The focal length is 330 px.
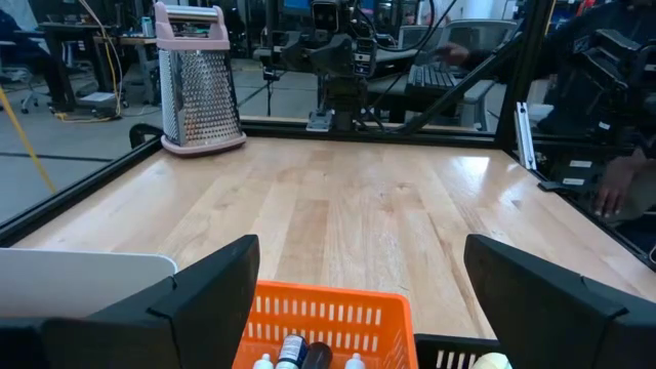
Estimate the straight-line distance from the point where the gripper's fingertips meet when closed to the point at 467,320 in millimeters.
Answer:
244

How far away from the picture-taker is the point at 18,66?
3.639 m

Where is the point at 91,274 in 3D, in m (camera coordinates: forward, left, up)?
(0.242, 0.176, -0.063)

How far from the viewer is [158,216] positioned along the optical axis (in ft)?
1.428

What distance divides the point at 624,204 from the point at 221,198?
2.943 feet

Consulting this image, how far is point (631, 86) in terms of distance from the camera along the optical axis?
0.656 metres

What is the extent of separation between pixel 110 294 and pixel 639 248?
1.855ft

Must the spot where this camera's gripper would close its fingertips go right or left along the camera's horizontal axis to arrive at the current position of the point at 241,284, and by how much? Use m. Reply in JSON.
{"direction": "left", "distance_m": 0.034}

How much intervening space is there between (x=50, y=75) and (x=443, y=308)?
187.19 inches

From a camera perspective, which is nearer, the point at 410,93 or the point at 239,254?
the point at 239,254

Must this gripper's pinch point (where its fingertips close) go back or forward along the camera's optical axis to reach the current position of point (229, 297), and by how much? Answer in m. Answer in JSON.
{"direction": "back", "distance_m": 0.027}

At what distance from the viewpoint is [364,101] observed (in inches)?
28.69

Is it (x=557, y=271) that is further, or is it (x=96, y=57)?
(x=96, y=57)

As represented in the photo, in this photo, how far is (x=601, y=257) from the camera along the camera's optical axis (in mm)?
389

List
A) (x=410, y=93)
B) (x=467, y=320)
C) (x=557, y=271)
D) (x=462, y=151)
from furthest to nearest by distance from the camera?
(x=410, y=93) > (x=462, y=151) > (x=467, y=320) > (x=557, y=271)

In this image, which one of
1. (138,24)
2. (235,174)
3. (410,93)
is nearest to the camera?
(235,174)

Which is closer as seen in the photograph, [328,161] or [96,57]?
[328,161]

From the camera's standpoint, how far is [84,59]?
379.6 centimetres

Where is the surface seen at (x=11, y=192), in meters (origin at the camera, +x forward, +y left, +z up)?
(2.154, 2.089, -0.028)

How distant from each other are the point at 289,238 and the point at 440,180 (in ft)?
0.981

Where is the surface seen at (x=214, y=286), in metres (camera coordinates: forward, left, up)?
(0.075, 0.026, -0.022)

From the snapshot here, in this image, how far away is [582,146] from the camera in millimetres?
720

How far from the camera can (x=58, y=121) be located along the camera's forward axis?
3522 millimetres

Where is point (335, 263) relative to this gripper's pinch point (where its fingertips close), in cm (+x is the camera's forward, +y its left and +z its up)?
(25.5, 0.5, -6.4)

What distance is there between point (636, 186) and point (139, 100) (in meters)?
4.622

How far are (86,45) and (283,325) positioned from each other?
4598 millimetres

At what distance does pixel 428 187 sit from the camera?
54.7cm
